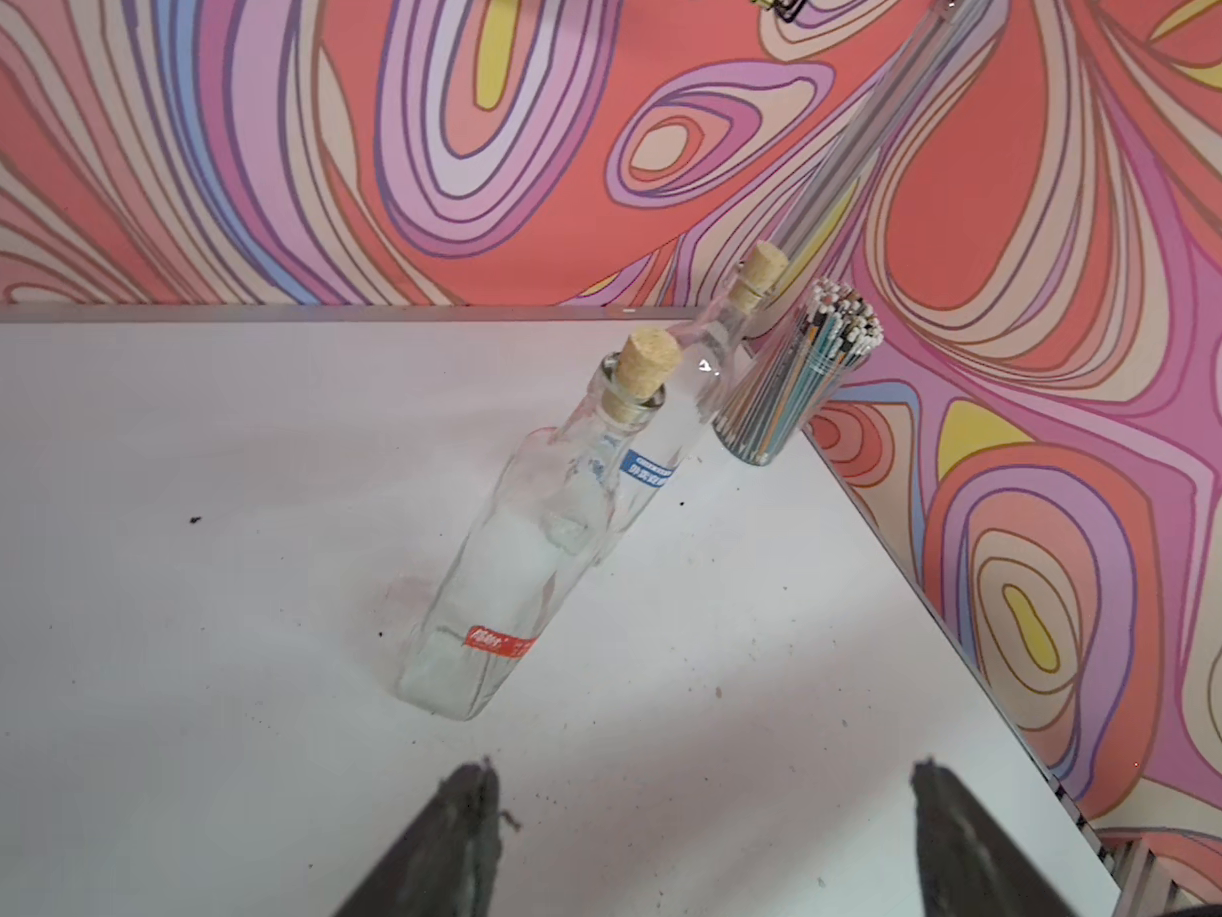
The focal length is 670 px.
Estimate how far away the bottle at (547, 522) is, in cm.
30.7
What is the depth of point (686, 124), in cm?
66.4
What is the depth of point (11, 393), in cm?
39.0
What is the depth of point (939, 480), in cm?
78.7
